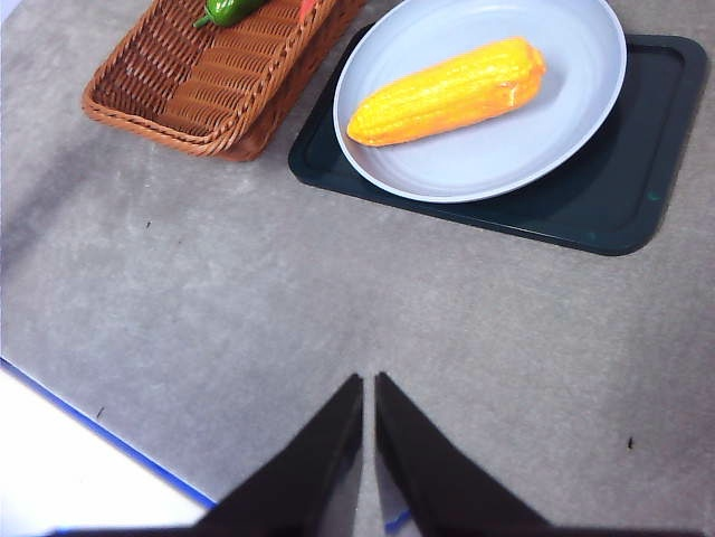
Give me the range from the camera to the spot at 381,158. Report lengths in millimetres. Looks like 370 mm.
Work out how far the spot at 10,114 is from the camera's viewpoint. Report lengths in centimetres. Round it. It's about 62 cm away.
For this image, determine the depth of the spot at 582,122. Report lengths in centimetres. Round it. 32 cm, roughly.
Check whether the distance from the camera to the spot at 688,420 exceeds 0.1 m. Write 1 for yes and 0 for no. 1
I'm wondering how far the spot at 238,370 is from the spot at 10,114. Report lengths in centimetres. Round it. Around 51 cm, point to point.
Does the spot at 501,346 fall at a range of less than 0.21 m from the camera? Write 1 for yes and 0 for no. 0
